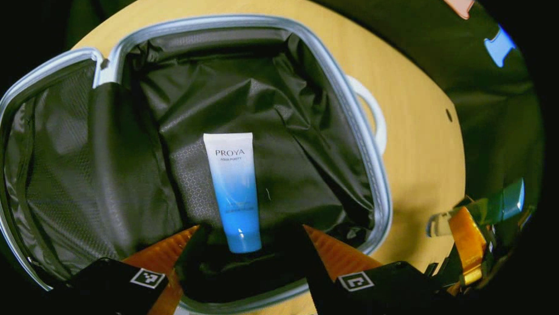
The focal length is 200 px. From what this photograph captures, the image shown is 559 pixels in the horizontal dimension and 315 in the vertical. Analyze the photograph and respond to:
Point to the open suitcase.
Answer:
(352, 131)

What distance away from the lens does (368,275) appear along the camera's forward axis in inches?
2.70

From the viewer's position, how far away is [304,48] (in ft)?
0.673

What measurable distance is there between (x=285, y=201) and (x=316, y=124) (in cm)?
10.4

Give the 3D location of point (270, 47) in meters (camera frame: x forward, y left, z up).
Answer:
(0.215, 0.008, 0.162)

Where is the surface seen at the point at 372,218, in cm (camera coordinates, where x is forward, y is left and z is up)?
(18.8, -10.3, -7.5)

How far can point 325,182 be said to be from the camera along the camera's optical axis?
21.9cm

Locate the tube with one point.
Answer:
[234,191]

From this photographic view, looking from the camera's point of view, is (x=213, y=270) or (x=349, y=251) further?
(x=213, y=270)

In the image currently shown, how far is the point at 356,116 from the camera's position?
0.189 meters

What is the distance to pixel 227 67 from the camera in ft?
0.671

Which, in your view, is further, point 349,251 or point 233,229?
point 233,229

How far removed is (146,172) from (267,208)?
4.81 inches

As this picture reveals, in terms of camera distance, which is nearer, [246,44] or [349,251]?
[349,251]

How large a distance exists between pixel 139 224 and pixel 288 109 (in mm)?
200

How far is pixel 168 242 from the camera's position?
0.331 ft

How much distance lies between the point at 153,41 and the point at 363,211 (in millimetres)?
311

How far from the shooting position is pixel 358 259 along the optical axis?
3.61 inches

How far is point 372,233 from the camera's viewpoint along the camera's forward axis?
18.4cm
